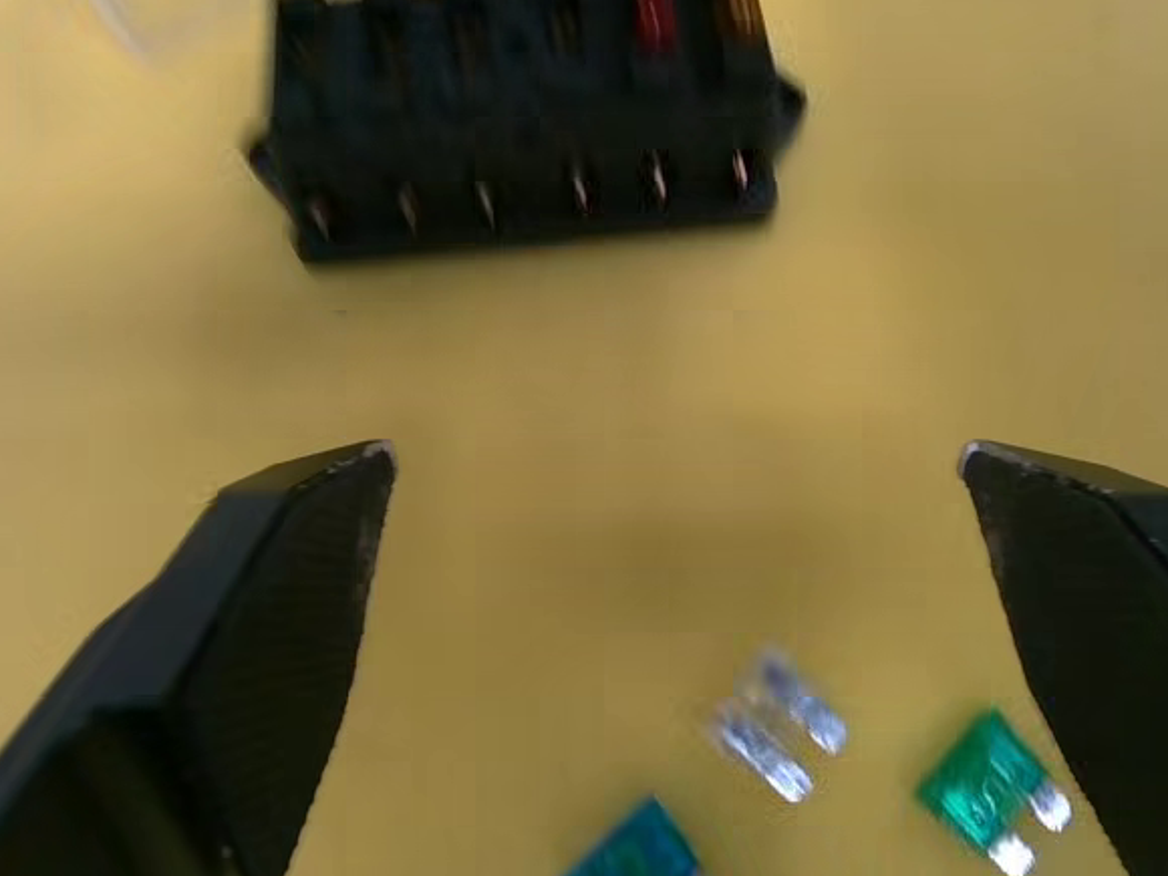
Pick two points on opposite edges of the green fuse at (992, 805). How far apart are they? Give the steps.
Actual span ≈ 1.6 cm
Opposite edges: (965, 839), (1035, 755)
Apparent span = sqrt((1035 - 965)^2 + (839 - 755)^2) = 109 px
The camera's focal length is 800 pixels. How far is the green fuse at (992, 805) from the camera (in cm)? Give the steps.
Distance from the camera = focal length * actual span / apparent span = 800 * 1.6 / 109 = 11.7 cm
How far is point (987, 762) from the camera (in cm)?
11.3
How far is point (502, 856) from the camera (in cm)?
10.5
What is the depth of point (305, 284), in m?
0.152
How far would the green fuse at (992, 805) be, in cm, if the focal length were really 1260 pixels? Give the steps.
Distance from the camera = focal length * actual span / apparent span = 1260 * 1.6 / 109 = 18.5 cm
